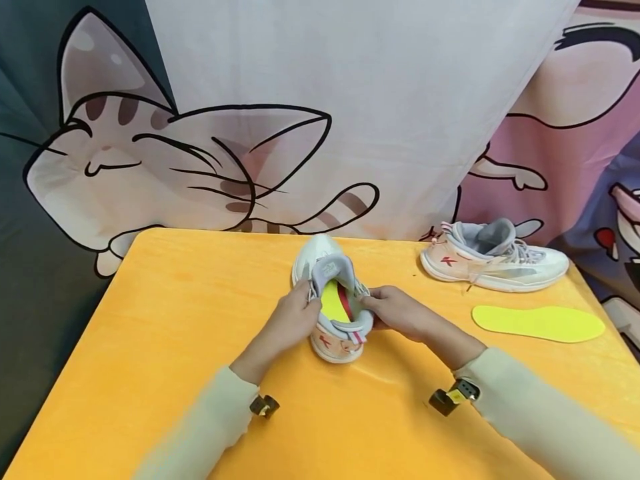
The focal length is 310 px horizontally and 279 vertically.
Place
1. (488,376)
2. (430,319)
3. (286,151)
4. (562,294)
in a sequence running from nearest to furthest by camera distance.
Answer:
(488,376) < (430,319) < (286,151) < (562,294)

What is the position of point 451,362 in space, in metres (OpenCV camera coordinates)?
(0.165, 0.173, 0.419)

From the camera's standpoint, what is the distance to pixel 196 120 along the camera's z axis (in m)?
0.493

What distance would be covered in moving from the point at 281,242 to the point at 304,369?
31.7cm

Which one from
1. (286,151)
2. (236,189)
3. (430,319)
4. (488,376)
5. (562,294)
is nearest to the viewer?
(488,376)

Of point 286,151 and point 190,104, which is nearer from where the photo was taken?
point 190,104

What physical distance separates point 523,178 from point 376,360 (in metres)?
0.457

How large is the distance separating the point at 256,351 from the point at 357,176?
389mm

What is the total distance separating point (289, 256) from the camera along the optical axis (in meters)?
0.708

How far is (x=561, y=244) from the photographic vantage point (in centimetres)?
73.0

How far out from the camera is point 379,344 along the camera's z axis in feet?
1.926

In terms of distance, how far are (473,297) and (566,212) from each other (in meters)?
0.243

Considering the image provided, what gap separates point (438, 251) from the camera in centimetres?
65.8

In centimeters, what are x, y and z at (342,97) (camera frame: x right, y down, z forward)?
(3.2, -23.6, 47.1)

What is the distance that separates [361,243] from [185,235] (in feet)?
1.391

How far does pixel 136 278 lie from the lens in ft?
2.070

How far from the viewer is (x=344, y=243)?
2.458 ft

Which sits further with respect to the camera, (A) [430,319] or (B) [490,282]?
(B) [490,282]

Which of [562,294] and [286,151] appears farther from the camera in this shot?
[562,294]

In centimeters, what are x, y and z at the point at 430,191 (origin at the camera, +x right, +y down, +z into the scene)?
(20.9, -10.3, 62.6)

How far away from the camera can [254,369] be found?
15.64 inches

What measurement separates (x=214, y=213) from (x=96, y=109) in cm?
30.5

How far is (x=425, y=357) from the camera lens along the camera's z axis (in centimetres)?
57.4
